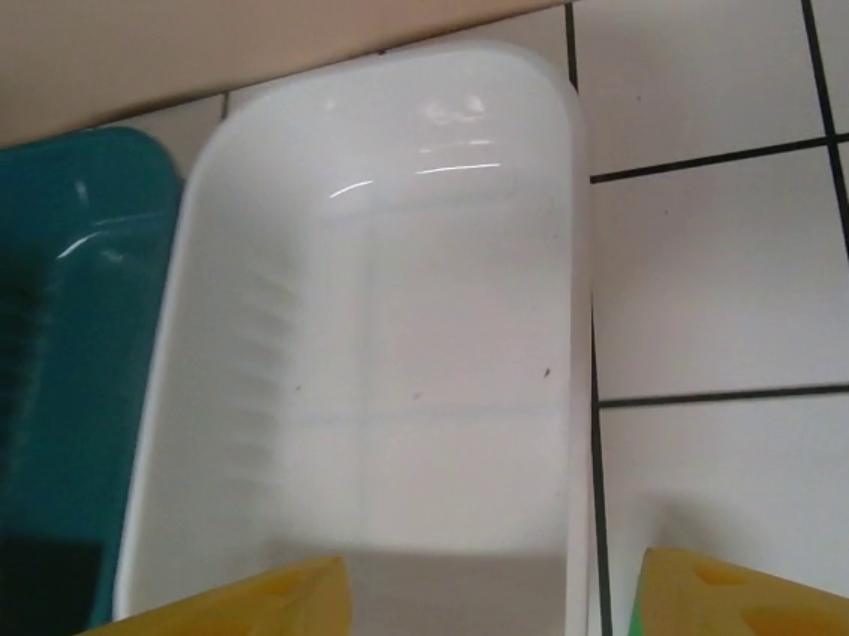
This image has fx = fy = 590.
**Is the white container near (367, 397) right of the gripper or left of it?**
Left for the white container near (367, 397).

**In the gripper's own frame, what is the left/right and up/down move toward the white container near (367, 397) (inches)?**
It's 2.1 in left and 2.3 in down in the gripper's frame.

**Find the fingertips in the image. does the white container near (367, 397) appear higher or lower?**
In the image, the white container near (367, 397) appears higher than the fingertips.

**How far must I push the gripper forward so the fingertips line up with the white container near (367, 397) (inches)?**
6.5 in or so.

